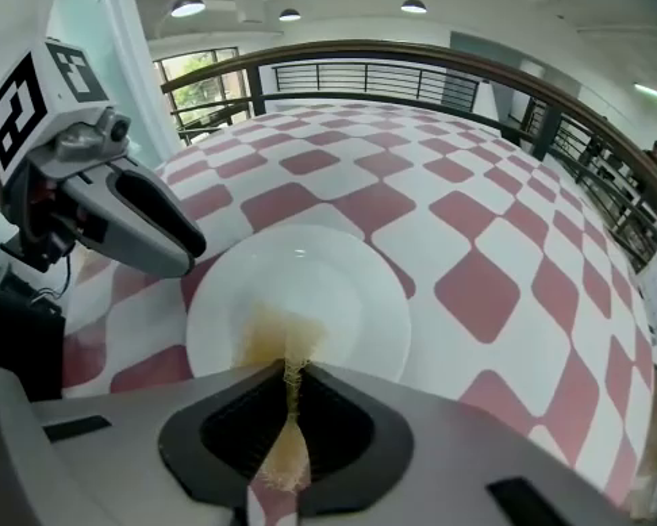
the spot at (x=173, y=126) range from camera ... 88 cm
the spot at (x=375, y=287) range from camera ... 15 cm
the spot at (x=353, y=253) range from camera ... 16 cm
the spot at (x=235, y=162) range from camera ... 30 cm
